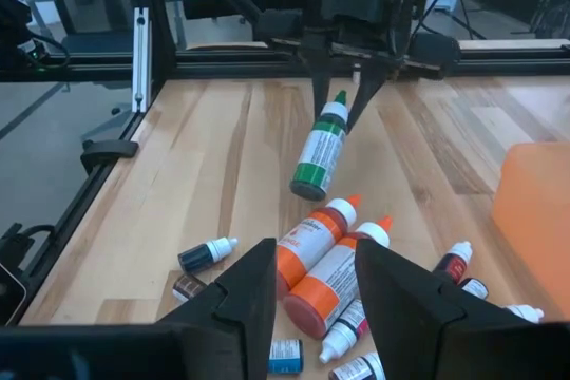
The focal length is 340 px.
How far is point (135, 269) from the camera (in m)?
0.28
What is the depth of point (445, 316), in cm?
6.0
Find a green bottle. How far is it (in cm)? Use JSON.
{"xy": [311, 178], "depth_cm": 29.1}
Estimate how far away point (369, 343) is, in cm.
23.0
